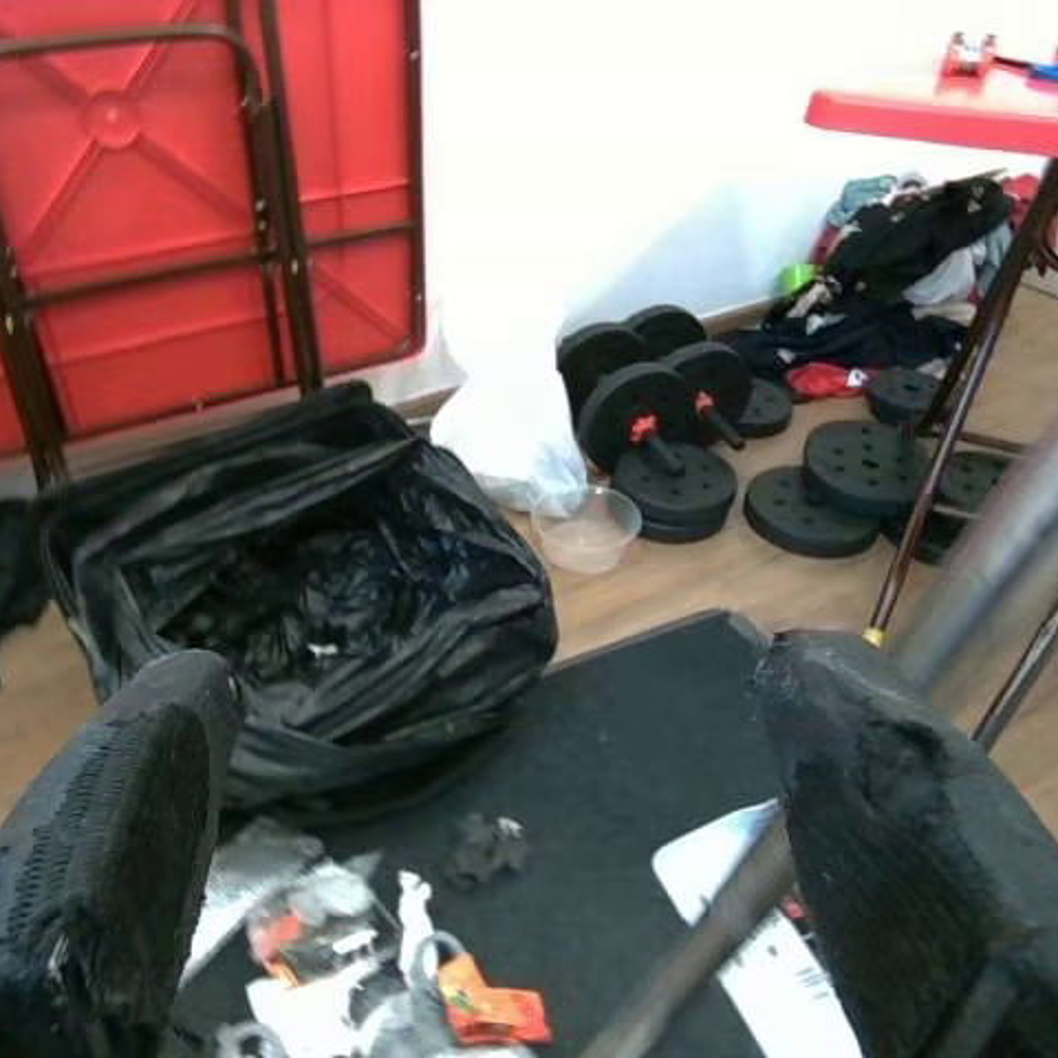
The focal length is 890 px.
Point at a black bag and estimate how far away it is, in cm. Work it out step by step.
Position in the image: (314, 545)
Endpoints: (240, 428), (381, 801)
Size in pixels = sqrt((381 - 240)^2 + (801 - 428)^2) = 399 px
Real size ≈ 47.2 cm
Distance from the camera = focal length * real size / size in pixels = 890 * 47.2 / 399 = 105.3 cm
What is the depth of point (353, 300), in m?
1.397
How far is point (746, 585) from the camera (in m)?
1.328
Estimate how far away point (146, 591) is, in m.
0.953
